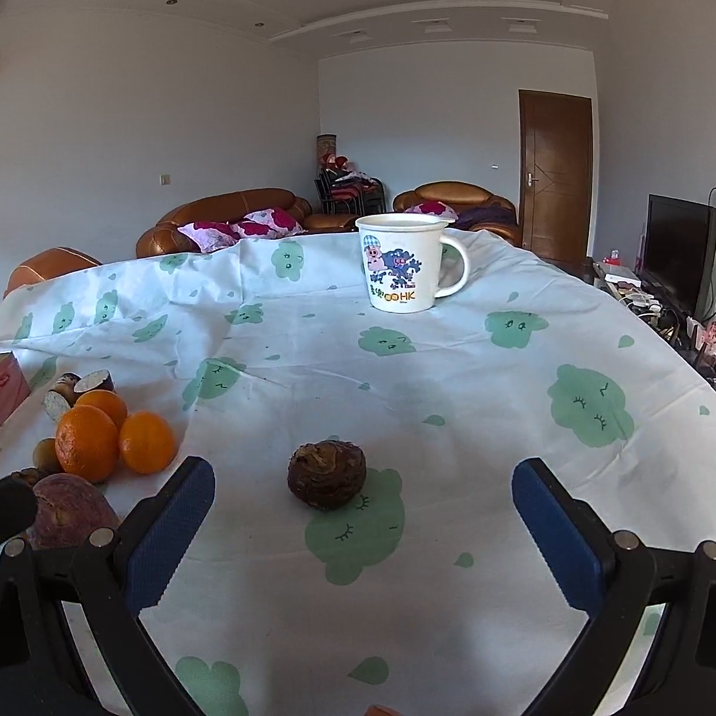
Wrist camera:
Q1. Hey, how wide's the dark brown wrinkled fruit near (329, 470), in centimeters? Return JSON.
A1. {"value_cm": 3.7}

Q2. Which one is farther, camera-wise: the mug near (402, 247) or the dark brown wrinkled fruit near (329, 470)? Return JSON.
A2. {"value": "mug"}

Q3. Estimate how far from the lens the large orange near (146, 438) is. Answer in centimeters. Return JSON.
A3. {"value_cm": 17.2}

